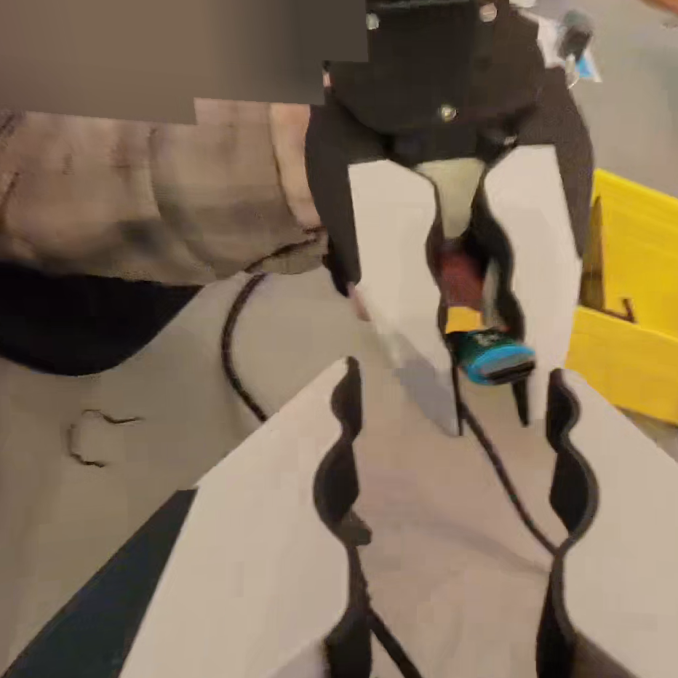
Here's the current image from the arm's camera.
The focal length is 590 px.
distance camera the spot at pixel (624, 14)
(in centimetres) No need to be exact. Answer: approx. 141 cm
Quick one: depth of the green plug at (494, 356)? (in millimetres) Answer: approx. 155 mm
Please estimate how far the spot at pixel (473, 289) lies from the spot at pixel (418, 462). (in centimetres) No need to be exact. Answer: approx. 22 cm
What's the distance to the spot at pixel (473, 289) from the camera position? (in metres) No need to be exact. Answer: approx. 0.24 m
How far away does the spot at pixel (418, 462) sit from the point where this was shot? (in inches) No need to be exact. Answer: approx. 17 in
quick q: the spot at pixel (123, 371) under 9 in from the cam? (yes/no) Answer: no
